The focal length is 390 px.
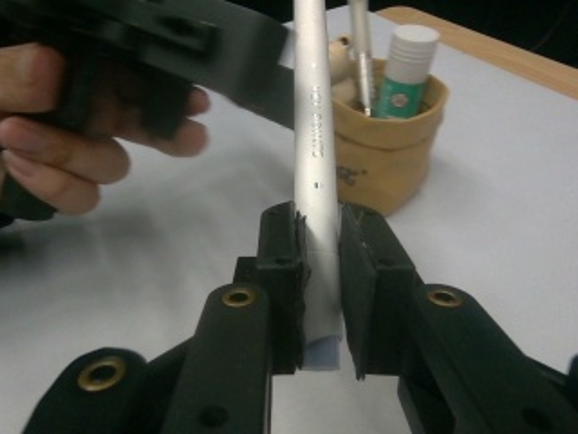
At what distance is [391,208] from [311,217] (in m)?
0.18

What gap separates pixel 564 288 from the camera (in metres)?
0.22

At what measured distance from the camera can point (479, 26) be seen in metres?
1.38

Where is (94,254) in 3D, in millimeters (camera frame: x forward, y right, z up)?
(255, -128, -25)

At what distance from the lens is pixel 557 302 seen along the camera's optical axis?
0.22 m

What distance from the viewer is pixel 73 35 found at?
0.15 m

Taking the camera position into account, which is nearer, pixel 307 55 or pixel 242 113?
pixel 307 55

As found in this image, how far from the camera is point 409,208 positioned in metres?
0.27

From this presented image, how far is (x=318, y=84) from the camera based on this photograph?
0.11 metres

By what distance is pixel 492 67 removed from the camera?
0.40 metres

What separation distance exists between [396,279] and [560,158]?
302 mm

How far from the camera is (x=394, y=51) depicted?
0.22m

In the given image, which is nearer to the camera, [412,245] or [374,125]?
[374,125]

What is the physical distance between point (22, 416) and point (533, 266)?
11.25 inches

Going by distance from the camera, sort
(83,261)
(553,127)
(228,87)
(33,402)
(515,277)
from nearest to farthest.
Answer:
1. (228,87)
2. (33,402)
3. (515,277)
4. (83,261)
5. (553,127)

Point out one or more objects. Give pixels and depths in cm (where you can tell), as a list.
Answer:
- small tan pouch [389, 150]: 22.5 cm
- thin grey pen [360, 55]
- green-and-white glue stick [405, 71]: 22.5 cm
- white pen-like stick [316, 154]: 9.9 cm

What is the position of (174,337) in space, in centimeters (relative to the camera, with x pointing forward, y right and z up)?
(21.2, -6.3, -6.5)

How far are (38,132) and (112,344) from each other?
116 millimetres
